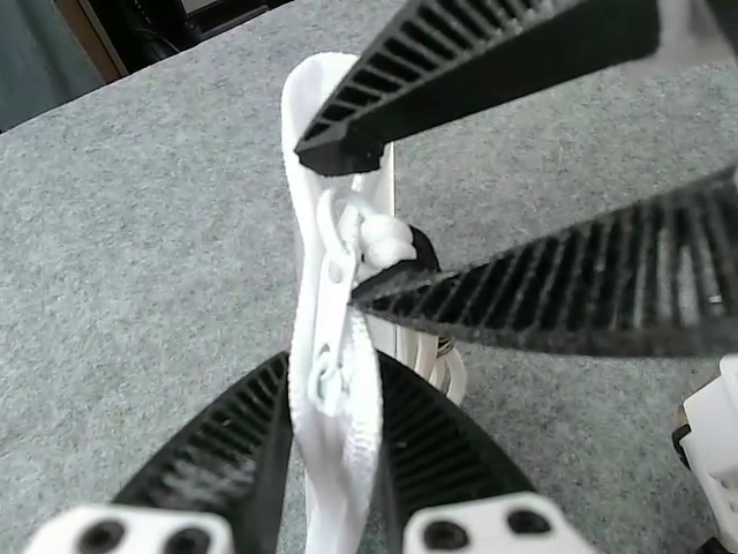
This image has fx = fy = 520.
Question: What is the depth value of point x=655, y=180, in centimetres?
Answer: 37.5cm

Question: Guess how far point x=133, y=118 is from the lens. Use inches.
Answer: 18.2in

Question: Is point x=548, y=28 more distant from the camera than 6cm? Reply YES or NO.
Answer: YES

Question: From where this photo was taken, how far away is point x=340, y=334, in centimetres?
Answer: 10.6cm

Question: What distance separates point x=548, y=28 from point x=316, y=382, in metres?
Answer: 0.074m

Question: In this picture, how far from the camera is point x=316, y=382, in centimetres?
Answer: 10.5cm

